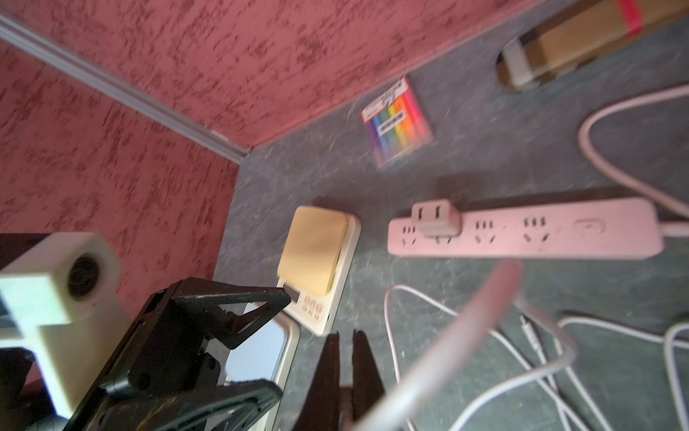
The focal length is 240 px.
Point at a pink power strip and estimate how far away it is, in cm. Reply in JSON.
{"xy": [596, 229], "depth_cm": 20.5}
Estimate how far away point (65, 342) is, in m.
0.12
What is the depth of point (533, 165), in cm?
27.2
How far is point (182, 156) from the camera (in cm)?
67.0
